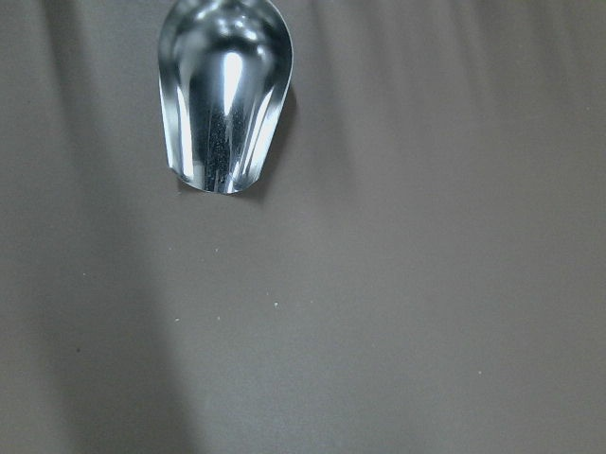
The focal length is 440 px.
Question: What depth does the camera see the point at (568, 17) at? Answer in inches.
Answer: Approx. 15.3 in

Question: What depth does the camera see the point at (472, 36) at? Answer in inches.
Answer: Approx. 14.9 in

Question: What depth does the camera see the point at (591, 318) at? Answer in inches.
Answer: Approx. 15.2 in

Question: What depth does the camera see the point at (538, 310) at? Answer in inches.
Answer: Approx. 15.0 in

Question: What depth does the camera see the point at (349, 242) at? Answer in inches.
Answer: Approx. 14.2 in

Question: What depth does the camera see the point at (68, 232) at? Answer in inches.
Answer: Approx. 13.2 in

